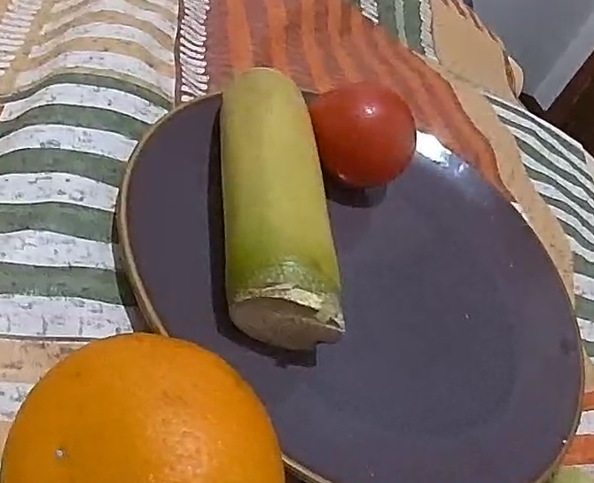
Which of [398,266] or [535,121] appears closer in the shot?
[398,266]

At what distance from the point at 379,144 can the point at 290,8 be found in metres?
0.16

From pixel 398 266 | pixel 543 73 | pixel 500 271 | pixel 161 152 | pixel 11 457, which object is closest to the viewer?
pixel 11 457

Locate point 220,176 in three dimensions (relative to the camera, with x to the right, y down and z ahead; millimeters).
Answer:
(-27, -24, 196)

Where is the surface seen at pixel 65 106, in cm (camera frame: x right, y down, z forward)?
(-8.4, -5.5, 19.2)

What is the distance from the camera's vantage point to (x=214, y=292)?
6.36 inches

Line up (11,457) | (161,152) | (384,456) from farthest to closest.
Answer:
(161,152)
(384,456)
(11,457)

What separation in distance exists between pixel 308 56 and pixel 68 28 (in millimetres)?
133

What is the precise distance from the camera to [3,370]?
0.429 feet

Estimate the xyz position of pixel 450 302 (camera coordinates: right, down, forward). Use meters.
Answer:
(0.064, 0.022, 0.217)

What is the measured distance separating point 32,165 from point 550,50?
2.30m

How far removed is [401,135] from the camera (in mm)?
222

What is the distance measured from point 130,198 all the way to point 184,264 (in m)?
0.03

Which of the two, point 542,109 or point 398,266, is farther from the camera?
point 542,109

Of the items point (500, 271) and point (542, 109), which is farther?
point (542, 109)

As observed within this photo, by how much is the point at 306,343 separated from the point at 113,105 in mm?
118

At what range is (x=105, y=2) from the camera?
242 mm

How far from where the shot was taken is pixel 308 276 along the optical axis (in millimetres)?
150

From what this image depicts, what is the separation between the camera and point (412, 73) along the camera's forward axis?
353 millimetres

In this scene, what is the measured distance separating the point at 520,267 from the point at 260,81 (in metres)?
0.14

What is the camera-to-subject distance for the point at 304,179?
6.95 inches

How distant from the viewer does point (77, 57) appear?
0.691 feet

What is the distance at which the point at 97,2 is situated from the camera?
243 mm
